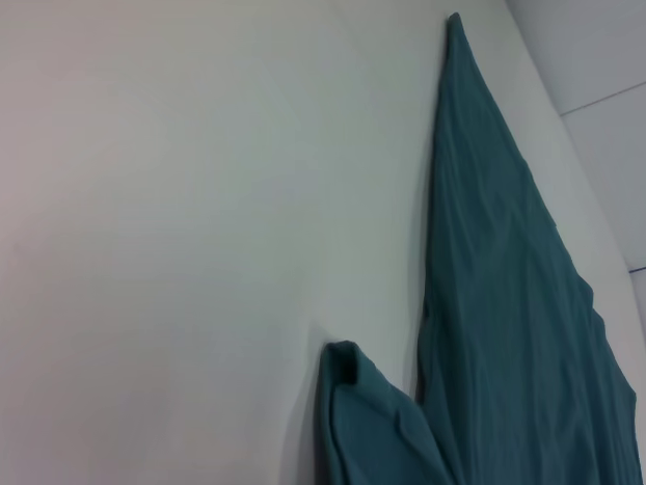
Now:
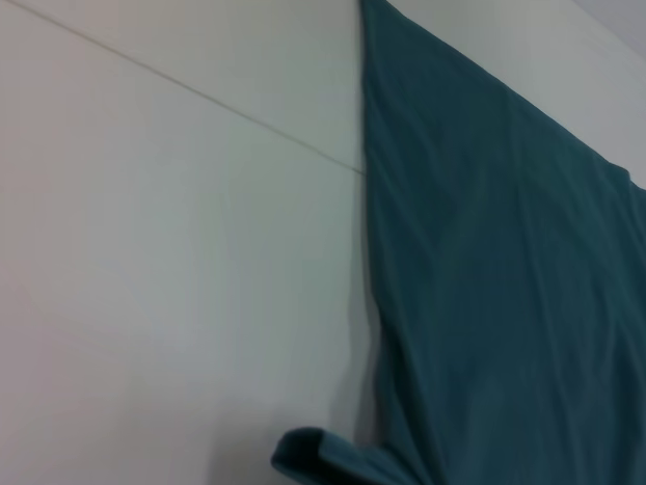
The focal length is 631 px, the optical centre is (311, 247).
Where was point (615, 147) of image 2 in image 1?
[582, 271]
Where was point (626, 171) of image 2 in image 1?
[591, 292]
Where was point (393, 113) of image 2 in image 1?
[457, 125]
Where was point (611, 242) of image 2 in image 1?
[577, 340]
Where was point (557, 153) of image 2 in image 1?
[551, 244]
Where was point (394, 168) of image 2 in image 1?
[453, 167]
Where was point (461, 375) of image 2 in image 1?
[478, 369]
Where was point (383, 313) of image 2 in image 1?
[427, 279]
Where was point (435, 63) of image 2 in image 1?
[488, 112]
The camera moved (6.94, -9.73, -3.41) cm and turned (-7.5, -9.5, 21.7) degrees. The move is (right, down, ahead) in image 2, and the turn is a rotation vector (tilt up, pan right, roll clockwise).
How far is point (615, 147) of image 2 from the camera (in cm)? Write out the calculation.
Same point in image 1: (582, 271)
Lens distortion: small
Corrected for the turn = (582, 271) rotated by (7.5, 9.5, -21.7) degrees = (691, 54)
Disparity in y = 54 - 147 = -93 px
Pixels from centre = 54 - 247 = -193 px
Depth = (focal length × move down - pixels from centre × move ahead) / disparity = (631 × (-9.73) - (-193) × (-3.41)) / (-93) = (-6139.63 - 658.13) / (-93) = -6797.76 / (-93) = 73.1 cm
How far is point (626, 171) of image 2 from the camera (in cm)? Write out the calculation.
Same point in image 1: (591, 292)
Lens distortion: small
Corrected for the turn = (591, 292) rotated by (7.5, 9.5, -21.7) degrees = (709, 72)
Disparity in y = 72 - 171 = -99 px
Pixels from centre = 72 - 247 = -175 px
Depth = (focal length × move down - pixels from centre × move ahead) / disparity = (631 × (-9.73) - (-175) × (-3.41)) / (-99) = (-6139.63 - 596.75) / (-99) = -6736.38 / (-99) = 68.0 cm
